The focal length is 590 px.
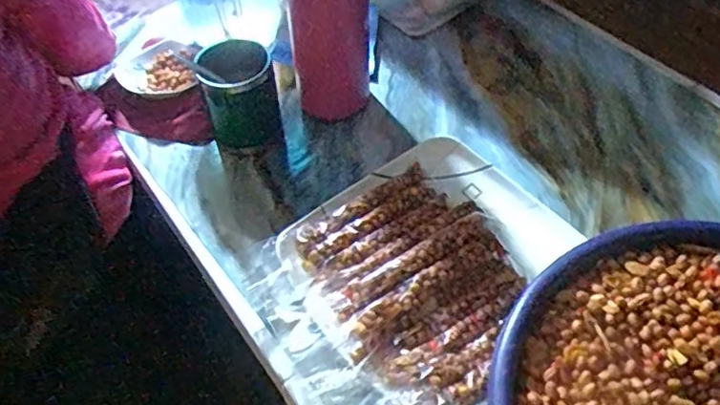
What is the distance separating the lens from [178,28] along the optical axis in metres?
0.82

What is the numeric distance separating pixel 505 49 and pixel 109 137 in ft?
1.66

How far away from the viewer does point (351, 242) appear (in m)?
0.59

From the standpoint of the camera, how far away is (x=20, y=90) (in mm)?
586

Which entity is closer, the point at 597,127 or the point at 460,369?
the point at 460,369

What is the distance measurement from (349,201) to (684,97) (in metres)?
0.41

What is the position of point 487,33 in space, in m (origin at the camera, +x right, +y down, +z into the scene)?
(0.170, -0.225, 0.788)

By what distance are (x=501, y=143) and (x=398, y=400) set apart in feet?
1.13

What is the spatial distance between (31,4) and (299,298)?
0.41 metres

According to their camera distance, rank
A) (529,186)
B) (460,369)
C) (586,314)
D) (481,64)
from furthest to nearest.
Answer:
(481,64) > (529,186) > (460,369) > (586,314)

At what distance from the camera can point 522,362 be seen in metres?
0.44

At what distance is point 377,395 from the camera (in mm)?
481

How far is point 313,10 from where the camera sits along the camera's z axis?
0.65 metres

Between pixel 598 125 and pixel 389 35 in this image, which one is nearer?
pixel 598 125

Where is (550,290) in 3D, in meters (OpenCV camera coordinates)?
(0.151, 0.070, 0.469)

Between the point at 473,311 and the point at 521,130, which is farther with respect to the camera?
the point at 521,130

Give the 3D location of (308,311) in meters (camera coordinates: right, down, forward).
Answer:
(-0.047, 0.100, 0.541)

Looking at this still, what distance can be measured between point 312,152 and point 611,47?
402 millimetres

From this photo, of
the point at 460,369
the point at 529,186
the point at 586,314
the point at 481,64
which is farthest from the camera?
the point at 481,64

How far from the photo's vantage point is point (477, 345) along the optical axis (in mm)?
523

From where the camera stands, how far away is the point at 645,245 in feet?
1.61

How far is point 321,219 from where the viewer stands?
60.7cm

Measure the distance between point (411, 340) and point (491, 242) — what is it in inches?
4.92
